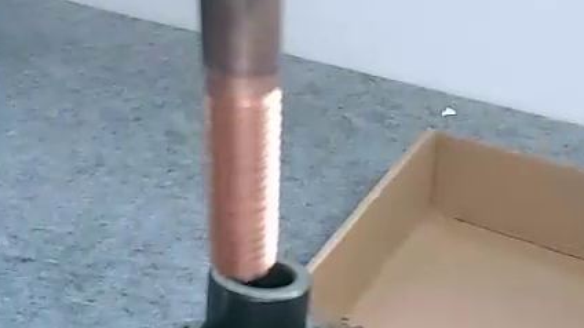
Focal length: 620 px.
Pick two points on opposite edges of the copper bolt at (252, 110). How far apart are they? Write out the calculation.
Physical span ≈ 1.0 cm
Endpoints: (207, 110), (280, 110)
Span in pixels = 280 - 207 = 73 px
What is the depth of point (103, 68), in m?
0.521
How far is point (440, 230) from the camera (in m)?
0.332
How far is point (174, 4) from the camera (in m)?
0.578
